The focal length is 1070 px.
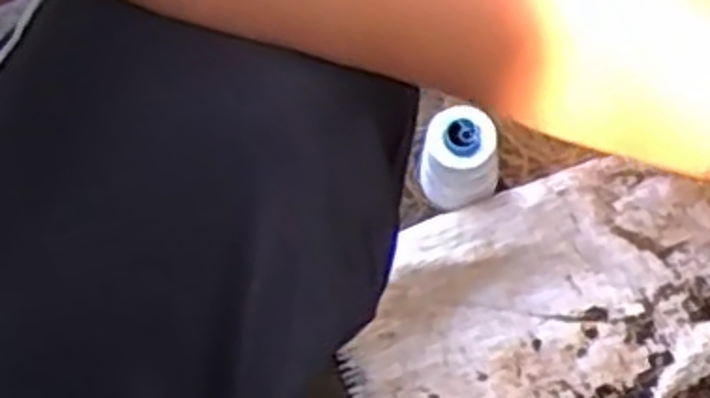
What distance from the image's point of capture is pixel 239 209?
37.8 centimetres

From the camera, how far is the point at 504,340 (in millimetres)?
792

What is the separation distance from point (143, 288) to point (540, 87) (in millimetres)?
165

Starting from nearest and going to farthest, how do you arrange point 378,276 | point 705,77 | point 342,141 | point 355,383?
point 705,77 < point 342,141 < point 378,276 < point 355,383

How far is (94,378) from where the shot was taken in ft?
1.32

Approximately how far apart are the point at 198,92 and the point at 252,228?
0.05 m

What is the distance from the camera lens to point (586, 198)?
0.79 m

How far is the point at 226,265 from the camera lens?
385 millimetres

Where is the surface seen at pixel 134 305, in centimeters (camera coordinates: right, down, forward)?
(-7.8, 3.8, 39.1)

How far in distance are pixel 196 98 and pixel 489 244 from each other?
0.44 m

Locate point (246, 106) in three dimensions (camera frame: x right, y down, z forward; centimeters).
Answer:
(-3.6, -3.2, 36.6)

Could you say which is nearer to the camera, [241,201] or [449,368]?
[241,201]

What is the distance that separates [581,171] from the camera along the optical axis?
31.64 inches

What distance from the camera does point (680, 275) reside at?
2.597 ft

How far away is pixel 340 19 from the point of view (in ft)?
1.04

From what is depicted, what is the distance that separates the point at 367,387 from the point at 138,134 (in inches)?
17.73

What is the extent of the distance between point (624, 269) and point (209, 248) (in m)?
0.48

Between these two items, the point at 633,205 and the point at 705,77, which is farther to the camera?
the point at 633,205

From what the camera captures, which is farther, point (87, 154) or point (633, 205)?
point (633, 205)

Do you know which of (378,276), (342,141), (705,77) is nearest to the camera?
(705,77)

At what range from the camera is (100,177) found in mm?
380

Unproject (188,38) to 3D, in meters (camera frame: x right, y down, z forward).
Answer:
(-0.055, -0.053, 0.358)
